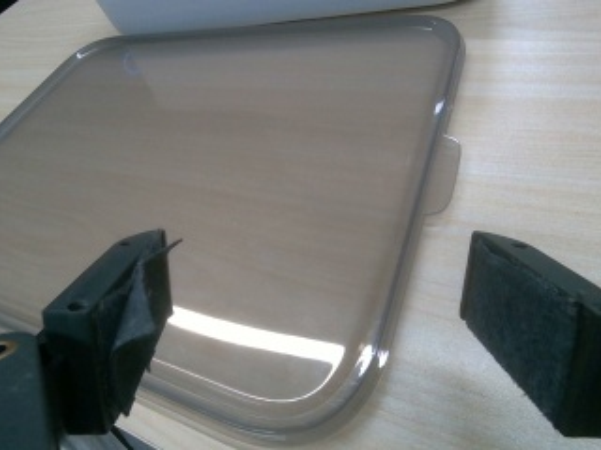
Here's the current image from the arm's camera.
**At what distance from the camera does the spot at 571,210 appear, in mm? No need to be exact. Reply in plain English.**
Looks like 164 mm.

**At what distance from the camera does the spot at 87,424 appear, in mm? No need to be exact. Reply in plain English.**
Looks like 66 mm.

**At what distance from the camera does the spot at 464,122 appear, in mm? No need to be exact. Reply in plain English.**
Looks like 201 mm.

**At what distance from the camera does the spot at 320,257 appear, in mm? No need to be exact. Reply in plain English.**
Looks like 178 mm.

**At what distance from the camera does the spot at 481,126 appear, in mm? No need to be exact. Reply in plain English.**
Looks like 198 mm.

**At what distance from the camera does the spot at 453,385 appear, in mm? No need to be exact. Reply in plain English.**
Looks like 140 mm.

